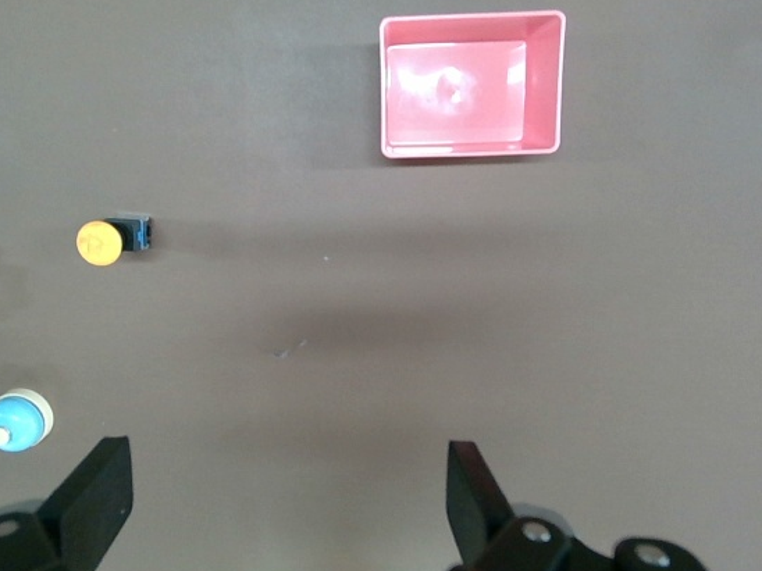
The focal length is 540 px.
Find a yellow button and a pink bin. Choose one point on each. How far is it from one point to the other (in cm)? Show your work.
Yellow button: pixel (99, 242), depth ≈ 45.7 cm
Pink bin: pixel (470, 79), depth ≈ 49.2 cm
Gap in the image plane ≈ 35.9 cm
Depth gap = 49.2 − 45.7 = 3.5 cm
Straight-line distance = √(gap in the image plane² + depth gap²) = √(35.9² + 3.5²) = 36.1 cm
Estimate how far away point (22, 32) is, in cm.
50.2
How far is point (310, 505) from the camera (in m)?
0.591
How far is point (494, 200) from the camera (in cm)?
51.5
